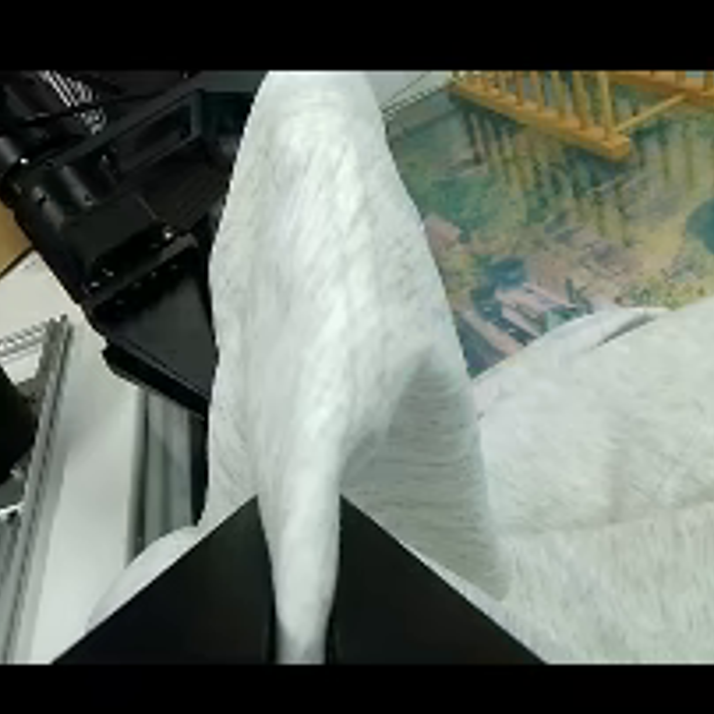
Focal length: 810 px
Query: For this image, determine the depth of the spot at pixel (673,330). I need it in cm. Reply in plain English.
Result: The spot at pixel (673,330) has a depth from the camera of 46.9 cm.
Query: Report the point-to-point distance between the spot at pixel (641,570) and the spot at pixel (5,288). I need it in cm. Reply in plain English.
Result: Going straight from the spot at pixel (641,570) to the spot at pixel (5,288) covers 87.6 cm.
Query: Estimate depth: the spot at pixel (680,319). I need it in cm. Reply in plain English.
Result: The z-distance from the camera to the spot at pixel (680,319) is 47.3 cm.
